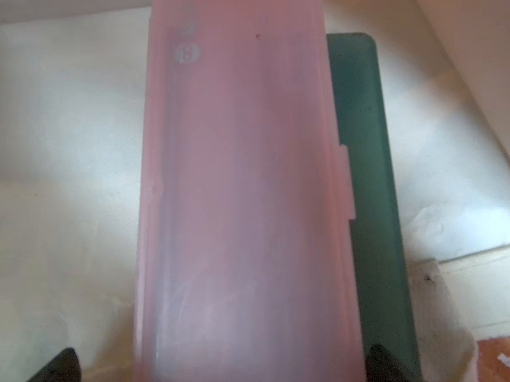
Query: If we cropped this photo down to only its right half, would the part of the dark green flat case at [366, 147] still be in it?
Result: Yes.
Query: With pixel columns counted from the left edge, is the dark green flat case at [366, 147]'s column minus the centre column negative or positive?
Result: Positive.
